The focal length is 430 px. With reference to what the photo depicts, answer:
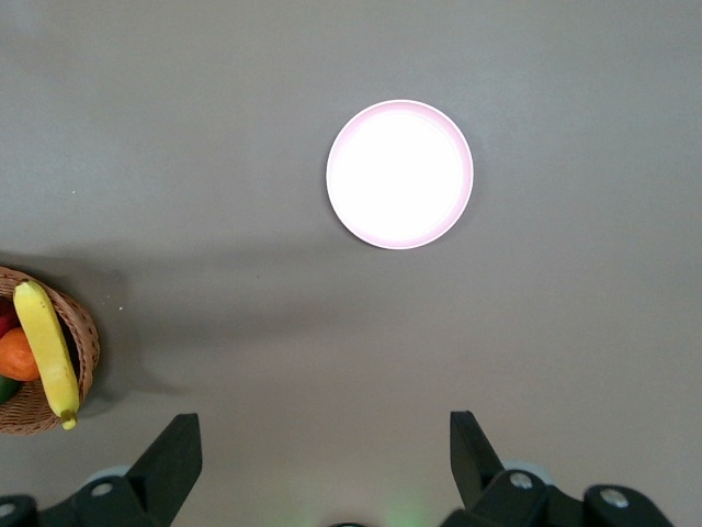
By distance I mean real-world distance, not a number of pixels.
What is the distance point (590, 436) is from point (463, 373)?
9.04 inches

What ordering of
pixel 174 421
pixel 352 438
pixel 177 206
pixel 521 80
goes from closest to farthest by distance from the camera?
pixel 174 421
pixel 521 80
pixel 177 206
pixel 352 438

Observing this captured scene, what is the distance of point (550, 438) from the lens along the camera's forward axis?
66.0 cm

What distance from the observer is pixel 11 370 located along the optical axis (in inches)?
22.93

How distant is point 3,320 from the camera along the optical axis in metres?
0.580

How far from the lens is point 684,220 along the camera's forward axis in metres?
0.593

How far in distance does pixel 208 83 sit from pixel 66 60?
0.195m

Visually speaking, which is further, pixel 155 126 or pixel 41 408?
pixel 41 408

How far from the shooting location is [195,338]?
0.639 meters

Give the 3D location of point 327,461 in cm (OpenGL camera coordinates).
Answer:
(-4.2, -31.3, -67.4)

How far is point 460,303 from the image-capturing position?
622 mm

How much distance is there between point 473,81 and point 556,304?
33.7cm

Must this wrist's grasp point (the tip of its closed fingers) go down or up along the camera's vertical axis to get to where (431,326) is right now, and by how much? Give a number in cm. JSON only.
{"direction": "down", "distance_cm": 3.1}

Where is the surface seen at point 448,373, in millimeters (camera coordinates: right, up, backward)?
(143, -164, -642)

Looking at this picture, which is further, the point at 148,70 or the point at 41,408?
the point at 41,408

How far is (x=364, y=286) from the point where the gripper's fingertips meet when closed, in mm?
458

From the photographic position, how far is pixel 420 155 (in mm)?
576

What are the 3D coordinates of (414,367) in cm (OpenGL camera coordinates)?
(9.1, -15.4, -64.1)

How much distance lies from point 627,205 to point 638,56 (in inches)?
7.69

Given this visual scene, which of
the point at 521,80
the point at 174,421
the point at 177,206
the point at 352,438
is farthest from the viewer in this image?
the point at 352,438

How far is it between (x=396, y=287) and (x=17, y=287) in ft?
1.647

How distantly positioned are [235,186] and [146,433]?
1.374 ft

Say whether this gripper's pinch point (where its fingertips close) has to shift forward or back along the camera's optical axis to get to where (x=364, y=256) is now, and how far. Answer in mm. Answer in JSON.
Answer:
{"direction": "forward", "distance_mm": 448}

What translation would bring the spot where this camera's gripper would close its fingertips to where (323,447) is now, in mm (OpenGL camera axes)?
(-38, -228, -505)

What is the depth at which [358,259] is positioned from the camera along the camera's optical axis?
2.010ft

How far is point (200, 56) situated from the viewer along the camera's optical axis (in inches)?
22.21
